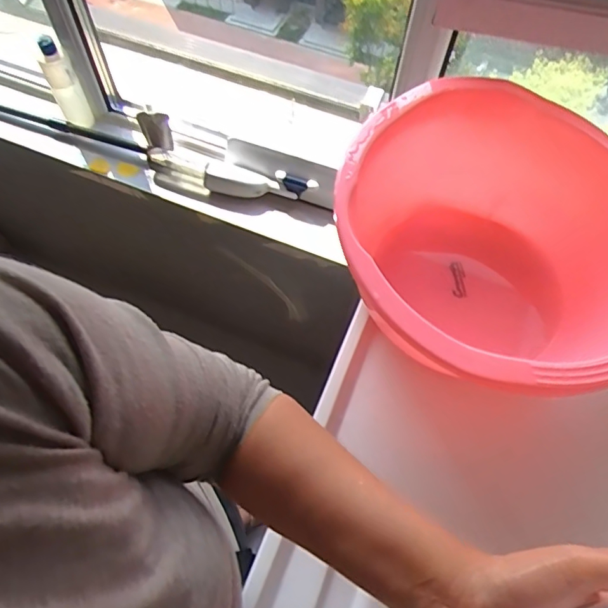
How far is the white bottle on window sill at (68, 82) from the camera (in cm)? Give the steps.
Edges: (41, 34), (84, 127)
Real span ≈ 23.7 cm
Span in pixels = √((84 − 41)² + (127 − 34)²) = 102 px
Focal length ≈ 480 px
Distance = focal length × real span / span in pixels = 480 × 23.7 / 102 = 111.5 cm
